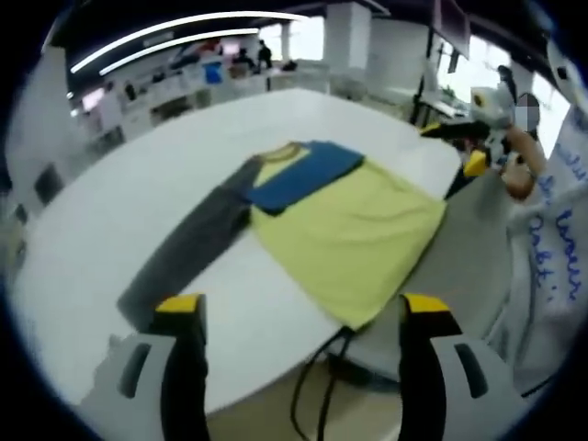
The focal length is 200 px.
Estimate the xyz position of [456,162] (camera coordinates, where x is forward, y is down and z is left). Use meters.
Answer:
(0.562, -0.208, -0.604)

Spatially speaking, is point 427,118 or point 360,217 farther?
point 427,118

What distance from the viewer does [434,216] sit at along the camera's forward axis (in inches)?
13.96

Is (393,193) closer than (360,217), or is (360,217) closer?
(360,217)

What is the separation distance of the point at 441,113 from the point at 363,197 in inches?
30.68

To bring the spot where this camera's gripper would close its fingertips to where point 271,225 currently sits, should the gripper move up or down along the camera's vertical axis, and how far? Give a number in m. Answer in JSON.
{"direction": "up", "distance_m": 0.034}

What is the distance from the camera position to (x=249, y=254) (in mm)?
292

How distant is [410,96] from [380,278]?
246.3 centimetres

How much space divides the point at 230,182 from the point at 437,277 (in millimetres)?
450

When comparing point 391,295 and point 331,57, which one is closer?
point 391,295

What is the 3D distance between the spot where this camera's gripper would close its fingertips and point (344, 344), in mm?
137

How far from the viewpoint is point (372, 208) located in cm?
36.6

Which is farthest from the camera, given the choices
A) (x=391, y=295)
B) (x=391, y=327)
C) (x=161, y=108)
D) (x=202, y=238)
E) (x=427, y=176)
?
(x=161, y=108)

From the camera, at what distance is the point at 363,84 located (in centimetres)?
283.8

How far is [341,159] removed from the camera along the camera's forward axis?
47.3 centimetres

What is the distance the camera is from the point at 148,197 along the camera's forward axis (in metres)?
0.38

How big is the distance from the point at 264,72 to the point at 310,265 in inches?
117.85

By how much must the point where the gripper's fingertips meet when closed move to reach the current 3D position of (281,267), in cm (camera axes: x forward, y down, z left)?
(15.4, 2.6, 2.6)

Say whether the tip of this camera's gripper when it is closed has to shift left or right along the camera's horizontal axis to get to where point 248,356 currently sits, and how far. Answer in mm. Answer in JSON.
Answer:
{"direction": "left", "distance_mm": 61}

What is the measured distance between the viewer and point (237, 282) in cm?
25.8

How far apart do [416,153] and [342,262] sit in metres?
0.52

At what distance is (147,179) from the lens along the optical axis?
16.89 inches

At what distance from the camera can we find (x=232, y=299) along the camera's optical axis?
23.9cm

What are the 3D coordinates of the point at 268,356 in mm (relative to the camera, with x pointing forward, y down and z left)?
(189, 170, 39)

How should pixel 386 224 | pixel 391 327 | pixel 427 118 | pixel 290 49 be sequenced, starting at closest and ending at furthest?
pixel 391 327 → pixel 386 224 → pixel 427 118 → pixel 290 49

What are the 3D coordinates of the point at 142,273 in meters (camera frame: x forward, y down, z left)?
(0.244, 0.099, 0.273)

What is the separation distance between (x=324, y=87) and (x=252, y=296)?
2.74 m
